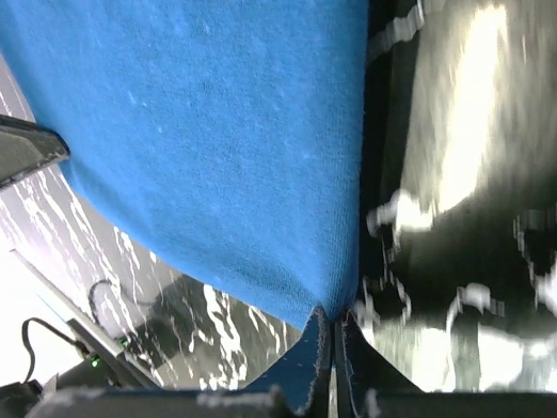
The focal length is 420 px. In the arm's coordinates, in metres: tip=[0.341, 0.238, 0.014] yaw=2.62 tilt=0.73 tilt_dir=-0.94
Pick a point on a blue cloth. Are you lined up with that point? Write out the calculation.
Blue cloth: pixel (207, 118)
Where the gripper would land if lowered straight down: (340, 309)
Error right in the image ≈ -0.053 m
Error up in the image ≈ 0.062 m
Image right, in the arm's axes = (cos(yaw), sin(yaw)) = (cos(2.62), sin(2.62)) = (-0.867, 0.498)
Image up, in the arm's axes = (-sin(yaw), cos(yaw)) = (-0.498, -0.867)
Move = error right × image right + error up × image up = -0.053 × (-0.867, 0.498) + 0.062 × (-0.498, -0.867) = (0.015, -0.080) m
Goal = tip + move = (0.341, 0.238) + (0.015, -0.080) = (0.356, 0.158) m
Distance to move = √(0.015² + (-0.080)²) = 0.081 m
Lined up (within 0.02 m)? 0.081 ≥ 0.02, so no
